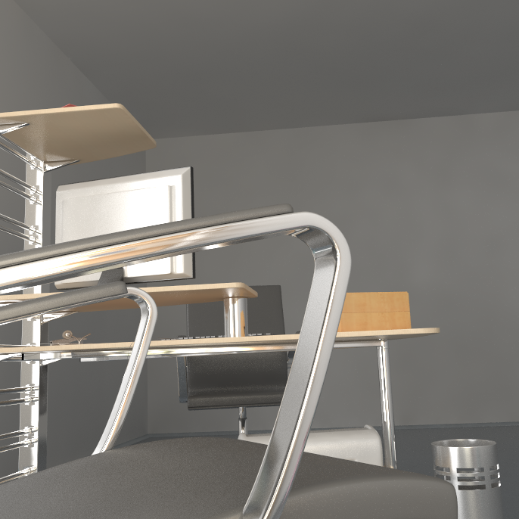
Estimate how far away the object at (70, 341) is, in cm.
246.6
